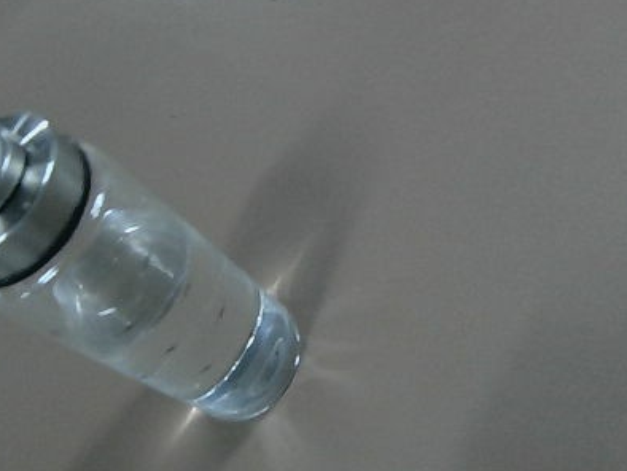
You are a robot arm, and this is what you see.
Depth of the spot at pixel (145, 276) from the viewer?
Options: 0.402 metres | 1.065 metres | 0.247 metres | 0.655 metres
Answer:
0.247 metres
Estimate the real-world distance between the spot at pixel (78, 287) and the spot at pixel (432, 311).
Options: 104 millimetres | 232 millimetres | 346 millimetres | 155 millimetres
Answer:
155 millimetres
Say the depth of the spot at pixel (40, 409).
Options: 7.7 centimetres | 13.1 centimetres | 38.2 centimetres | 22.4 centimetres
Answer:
38.2 centimetres
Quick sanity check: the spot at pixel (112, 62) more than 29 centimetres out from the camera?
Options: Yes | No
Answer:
Yes
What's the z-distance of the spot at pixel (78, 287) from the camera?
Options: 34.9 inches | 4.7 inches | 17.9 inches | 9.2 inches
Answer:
9.2 inches
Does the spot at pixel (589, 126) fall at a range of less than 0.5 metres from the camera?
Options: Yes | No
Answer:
Yes
